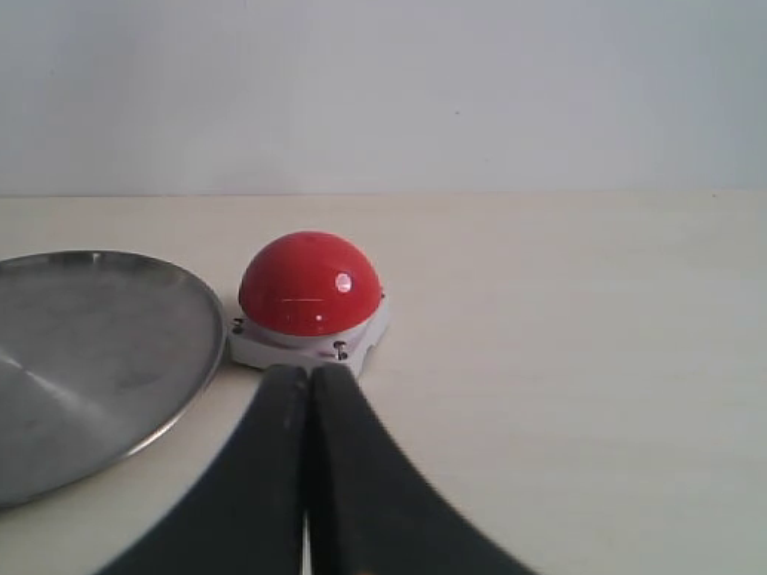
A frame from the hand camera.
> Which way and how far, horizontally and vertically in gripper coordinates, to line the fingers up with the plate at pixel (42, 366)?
16.9 centimeters to the left; 19.1 centimeters down
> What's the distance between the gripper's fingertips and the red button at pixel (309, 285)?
33.1 centimeters
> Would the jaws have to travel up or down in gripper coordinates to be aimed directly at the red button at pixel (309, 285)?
down
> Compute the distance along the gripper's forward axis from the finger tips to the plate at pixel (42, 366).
32.2 centimeters
